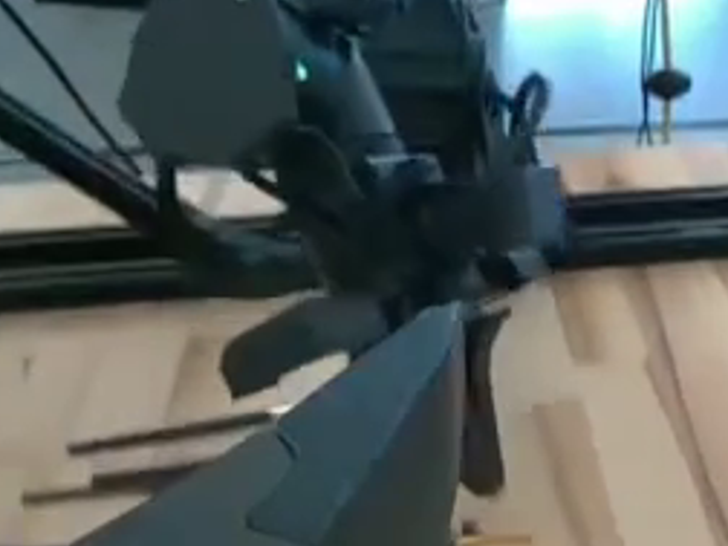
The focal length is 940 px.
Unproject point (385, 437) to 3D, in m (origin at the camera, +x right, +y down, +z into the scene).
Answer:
(0.002, 0.013, 0.074)

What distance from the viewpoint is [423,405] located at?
8.3 centimetres

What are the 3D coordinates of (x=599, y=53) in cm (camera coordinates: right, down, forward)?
(84.0, -78.5, 324.0)

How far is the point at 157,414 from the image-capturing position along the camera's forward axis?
547mm

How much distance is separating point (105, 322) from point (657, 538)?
0.369 metres

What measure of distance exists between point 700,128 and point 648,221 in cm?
228.1

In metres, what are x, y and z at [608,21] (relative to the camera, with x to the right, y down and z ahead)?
(0.955, -0.988, 3.547)

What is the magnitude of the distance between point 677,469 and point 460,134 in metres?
0.220

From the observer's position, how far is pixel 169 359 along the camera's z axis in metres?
0.590

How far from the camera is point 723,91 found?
2.957 m

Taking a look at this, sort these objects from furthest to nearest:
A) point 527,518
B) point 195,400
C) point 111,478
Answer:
point 195,400 > point 111,478 > point 527,518

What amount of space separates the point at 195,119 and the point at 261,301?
29.9cm

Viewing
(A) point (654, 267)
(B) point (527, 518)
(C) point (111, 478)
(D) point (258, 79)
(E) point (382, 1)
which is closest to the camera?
(D) point (258, 79)

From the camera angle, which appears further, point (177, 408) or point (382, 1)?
point (177, 408)

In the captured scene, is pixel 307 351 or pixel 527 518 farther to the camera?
pixel 527 518

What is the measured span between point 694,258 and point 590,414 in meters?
0.181

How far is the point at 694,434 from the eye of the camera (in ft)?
1.581

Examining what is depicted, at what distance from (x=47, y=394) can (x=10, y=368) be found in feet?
0.131

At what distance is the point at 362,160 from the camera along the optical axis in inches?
14.71

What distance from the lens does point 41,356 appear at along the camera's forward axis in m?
0.603

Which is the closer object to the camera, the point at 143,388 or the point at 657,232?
the point at 143,388

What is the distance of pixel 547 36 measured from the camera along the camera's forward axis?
11.339ft

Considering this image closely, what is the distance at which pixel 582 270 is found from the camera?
628 mm
